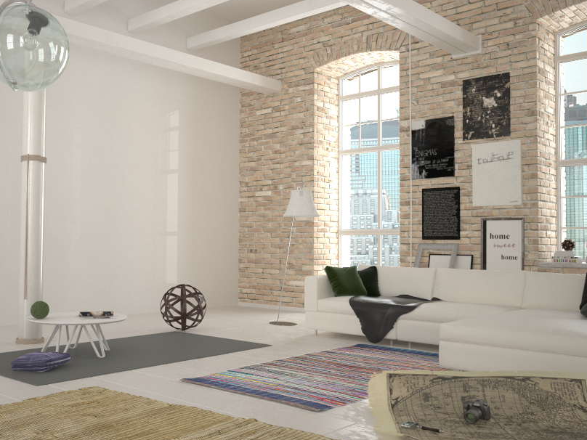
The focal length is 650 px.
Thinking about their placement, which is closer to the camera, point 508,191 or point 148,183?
point 508,191

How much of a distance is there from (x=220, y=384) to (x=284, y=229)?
18.9ft

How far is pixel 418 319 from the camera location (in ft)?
21.5

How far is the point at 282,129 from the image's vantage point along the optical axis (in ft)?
34.2

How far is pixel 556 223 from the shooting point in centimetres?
849

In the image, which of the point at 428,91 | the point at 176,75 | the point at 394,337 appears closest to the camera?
the point at 394,337

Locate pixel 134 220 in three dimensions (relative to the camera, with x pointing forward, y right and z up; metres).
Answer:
(9.17, -2.30, -0.01)

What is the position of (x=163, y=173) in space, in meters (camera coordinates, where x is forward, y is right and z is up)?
(9.63, -1.97, 0.70)

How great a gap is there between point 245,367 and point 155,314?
409 centimetres

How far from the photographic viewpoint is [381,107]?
1014 centimetres

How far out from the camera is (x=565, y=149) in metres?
8.54

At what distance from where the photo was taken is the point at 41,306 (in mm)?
5480

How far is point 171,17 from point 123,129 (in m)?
1.69

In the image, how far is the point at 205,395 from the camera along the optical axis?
14.2 ft

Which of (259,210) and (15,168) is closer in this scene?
(15,168)

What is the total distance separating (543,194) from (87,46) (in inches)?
231

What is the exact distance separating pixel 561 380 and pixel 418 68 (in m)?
5.63

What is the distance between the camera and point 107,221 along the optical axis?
28.9ft

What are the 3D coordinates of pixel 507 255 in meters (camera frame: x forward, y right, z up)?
(8.20, 2.56, -0.43)

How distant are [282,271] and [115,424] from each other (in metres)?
6.84

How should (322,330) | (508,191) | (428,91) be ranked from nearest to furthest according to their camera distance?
(322,330) → (508,191) → (428,91)

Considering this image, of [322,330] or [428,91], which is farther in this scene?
[428,91]

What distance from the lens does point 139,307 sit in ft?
30.3
